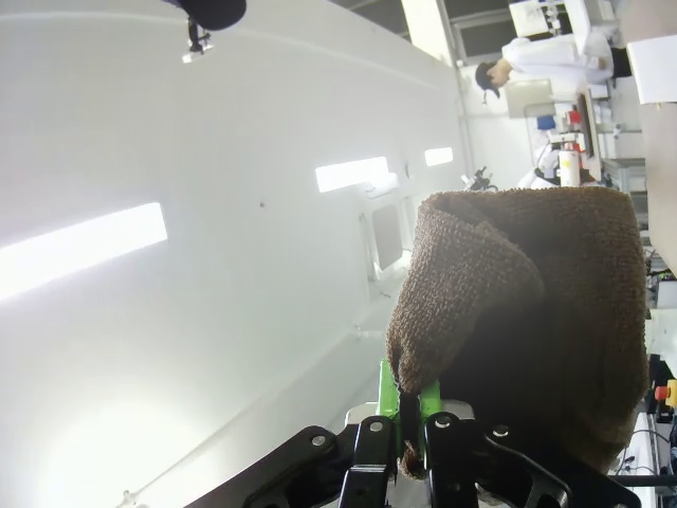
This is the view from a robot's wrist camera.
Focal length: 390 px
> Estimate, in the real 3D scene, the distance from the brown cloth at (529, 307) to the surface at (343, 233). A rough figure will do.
2.6 metres
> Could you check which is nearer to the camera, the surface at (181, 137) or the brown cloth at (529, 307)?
The brown cloth at (529, 307)
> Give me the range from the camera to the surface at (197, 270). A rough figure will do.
1.8 metres
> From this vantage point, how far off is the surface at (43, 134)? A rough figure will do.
1.1 metres
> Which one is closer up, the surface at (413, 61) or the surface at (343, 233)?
The surface at (343, 233)
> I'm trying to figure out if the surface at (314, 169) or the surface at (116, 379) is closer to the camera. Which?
The surface at (116, 379)
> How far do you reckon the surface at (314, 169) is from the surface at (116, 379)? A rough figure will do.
1.7 metres
